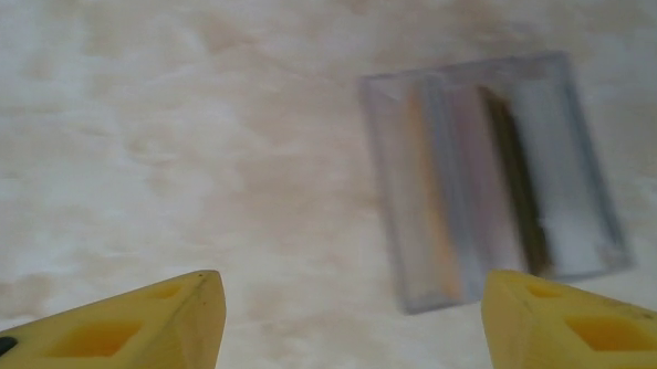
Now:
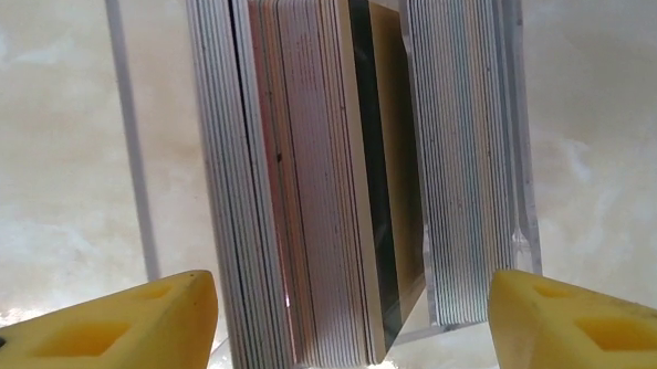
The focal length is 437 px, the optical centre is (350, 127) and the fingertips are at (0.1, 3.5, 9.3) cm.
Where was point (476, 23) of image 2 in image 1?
[552, 103]
